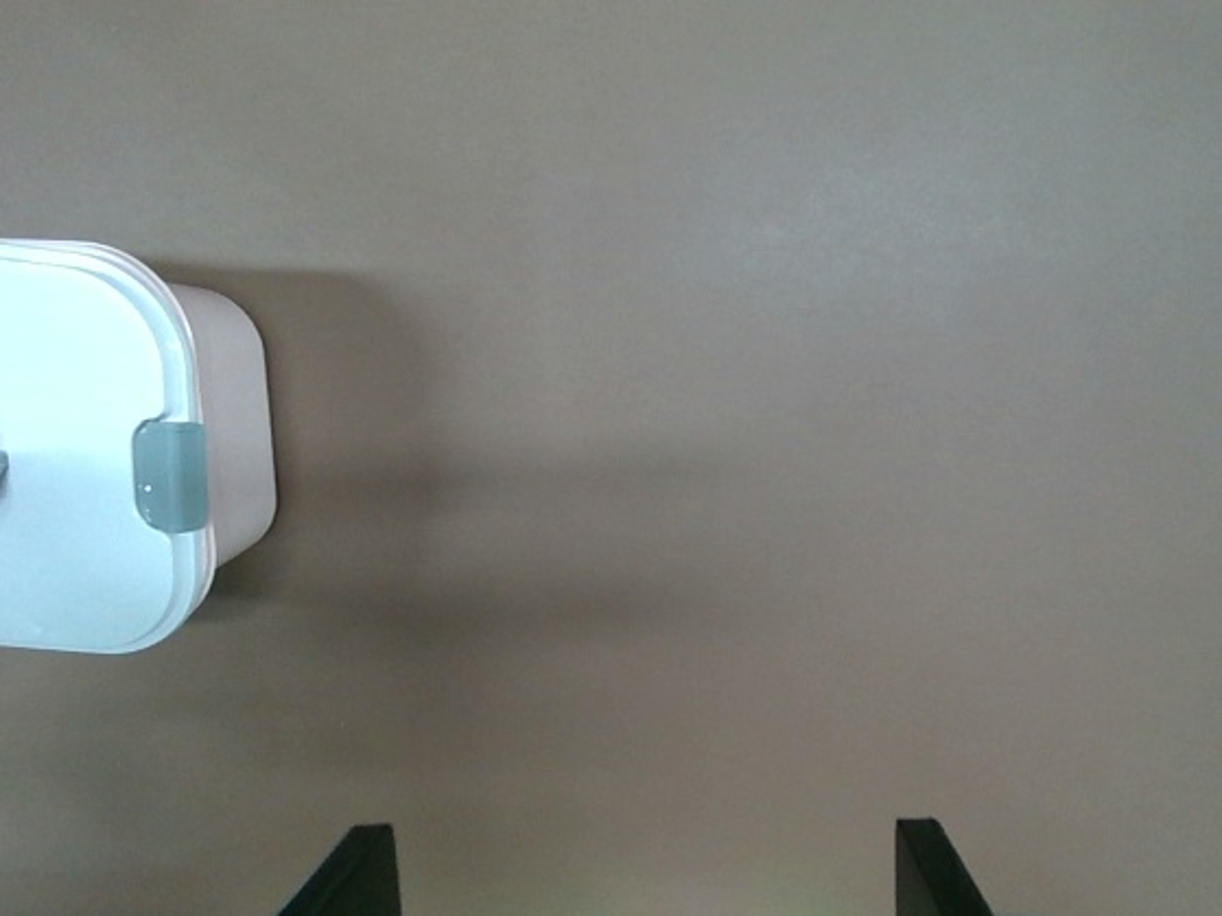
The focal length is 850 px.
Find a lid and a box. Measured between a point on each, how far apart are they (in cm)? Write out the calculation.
Lid: at (68, 436), depth ≈ 48.1 cm
Box: at (230, 427), depth ≈ 55.8 cm
Offset across the image ≈ 5.3 cm
Depth offset = 55.8 - 48.1 = 7.7 cm
Total distance = √(offset across the image² + depth offset²) = √(5.3² + 7.7²) = 9.3 cm
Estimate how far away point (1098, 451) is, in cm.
62.9
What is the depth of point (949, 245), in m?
0.597
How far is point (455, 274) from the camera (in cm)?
61.0
